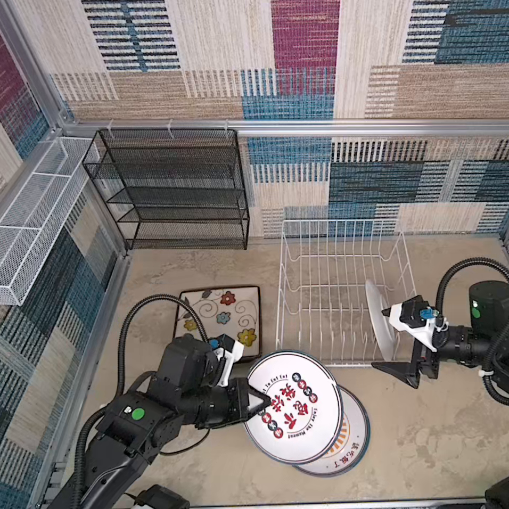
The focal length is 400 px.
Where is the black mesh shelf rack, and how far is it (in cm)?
(165, 189), 111.7 cm
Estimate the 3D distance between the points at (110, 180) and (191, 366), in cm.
74.6
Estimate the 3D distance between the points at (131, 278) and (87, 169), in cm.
37.6
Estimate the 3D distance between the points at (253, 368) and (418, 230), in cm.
77.0
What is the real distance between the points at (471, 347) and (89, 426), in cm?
53.1
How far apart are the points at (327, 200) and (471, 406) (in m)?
0.65
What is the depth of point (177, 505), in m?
0.66
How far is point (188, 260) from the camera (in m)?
1.19
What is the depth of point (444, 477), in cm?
81.2
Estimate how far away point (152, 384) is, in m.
0.56
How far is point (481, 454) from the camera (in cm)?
84.0
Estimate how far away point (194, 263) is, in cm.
117.8
